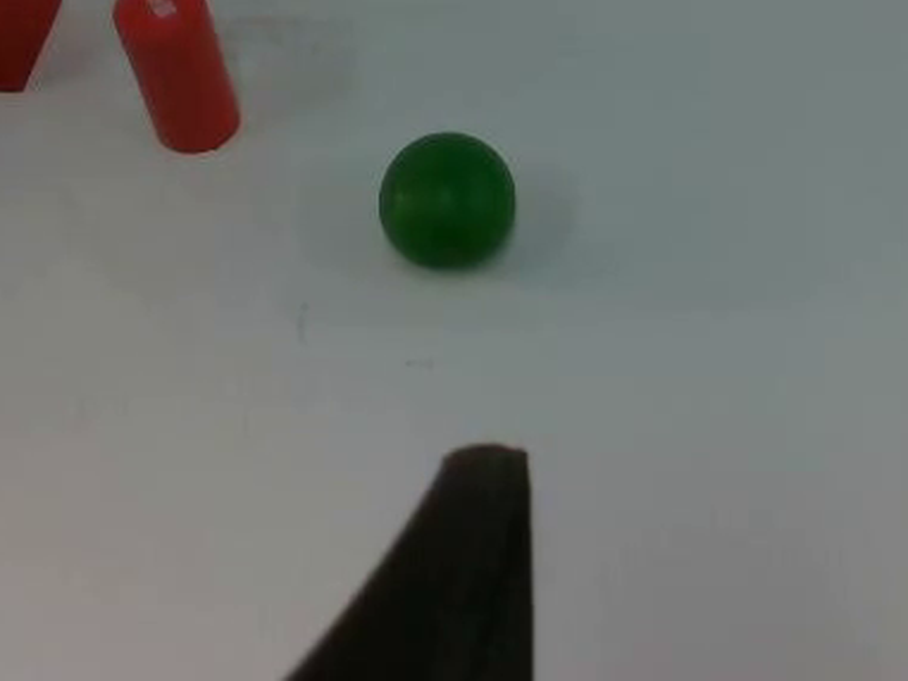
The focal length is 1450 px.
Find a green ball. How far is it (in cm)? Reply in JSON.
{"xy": [449, 191], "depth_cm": 44.9}
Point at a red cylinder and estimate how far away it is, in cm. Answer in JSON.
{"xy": [163, 25], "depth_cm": 46.1}
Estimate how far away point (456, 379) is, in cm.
44.5
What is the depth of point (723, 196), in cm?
49.1
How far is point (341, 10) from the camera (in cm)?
54.8
